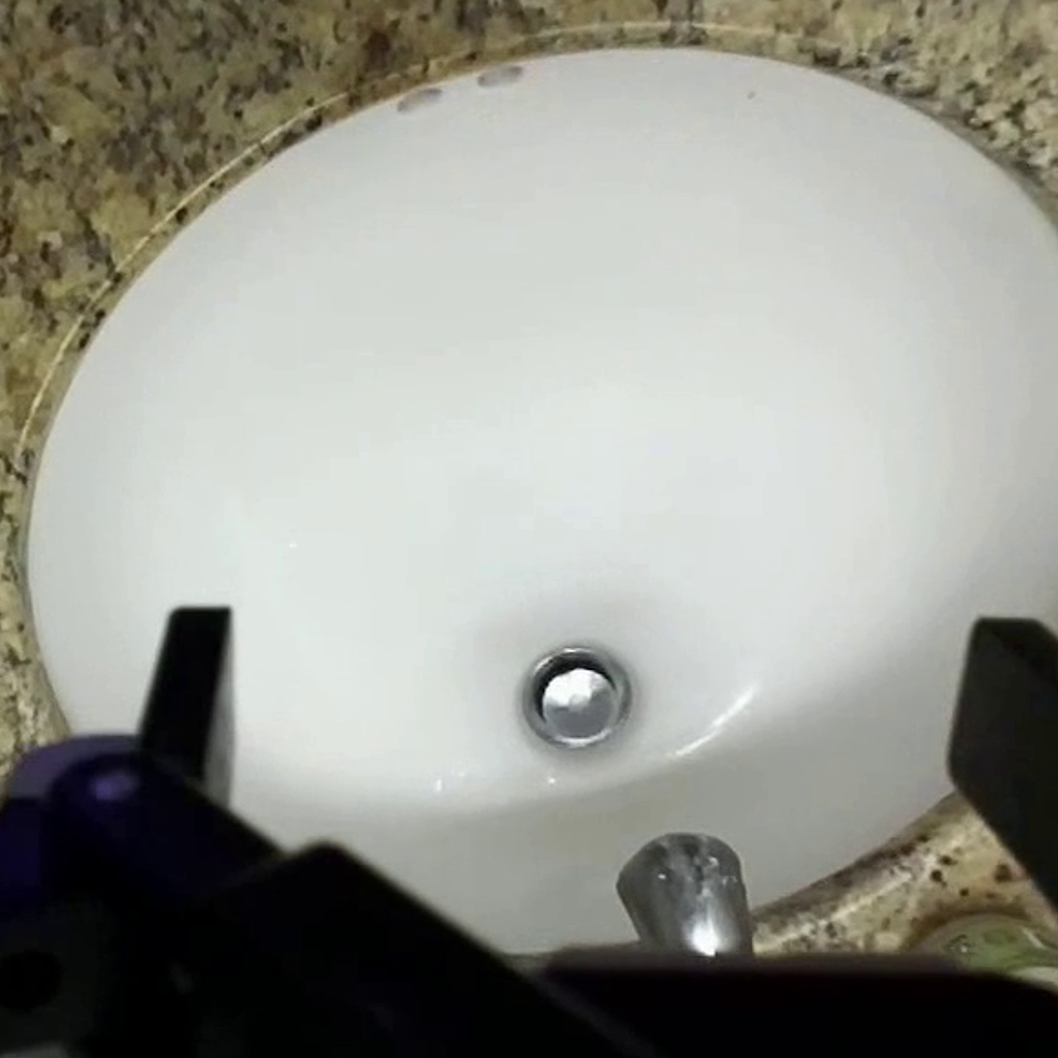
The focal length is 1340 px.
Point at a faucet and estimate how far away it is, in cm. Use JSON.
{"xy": [678, 880], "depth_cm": 45.5}
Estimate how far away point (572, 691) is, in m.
0.519
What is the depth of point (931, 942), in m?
0.526
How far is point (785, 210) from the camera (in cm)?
47.6
